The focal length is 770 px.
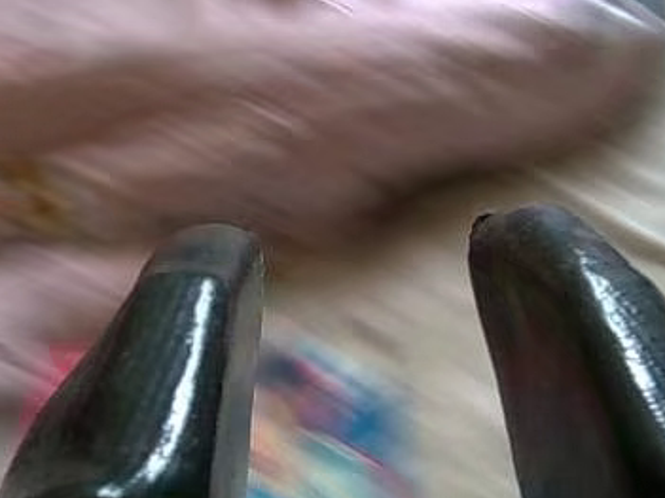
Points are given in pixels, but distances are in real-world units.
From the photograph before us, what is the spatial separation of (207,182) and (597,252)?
309mm

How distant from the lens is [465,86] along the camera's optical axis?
0.400 m

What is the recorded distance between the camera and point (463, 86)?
400mm

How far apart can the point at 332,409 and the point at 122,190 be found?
15.2 cm

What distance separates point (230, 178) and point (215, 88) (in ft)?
0.162

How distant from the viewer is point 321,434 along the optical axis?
0.298 metres

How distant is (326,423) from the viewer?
303 mm

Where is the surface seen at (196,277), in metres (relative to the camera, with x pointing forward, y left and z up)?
(0.073, 0.013, -0.003)

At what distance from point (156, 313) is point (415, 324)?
0.965 feet

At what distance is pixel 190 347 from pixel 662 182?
43.8cm

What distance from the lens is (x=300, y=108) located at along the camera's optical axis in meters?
0.382

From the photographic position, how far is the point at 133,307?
0.229 feet

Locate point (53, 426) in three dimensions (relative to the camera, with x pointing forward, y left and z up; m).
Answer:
(0.064, 0.024, -0.015)

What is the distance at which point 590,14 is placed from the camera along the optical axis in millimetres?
458

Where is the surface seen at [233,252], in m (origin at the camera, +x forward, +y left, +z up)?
(0.082, 0.010, 0.000)

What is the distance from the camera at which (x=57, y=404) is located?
0.209 ft

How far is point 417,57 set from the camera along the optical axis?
40.2 centimetres
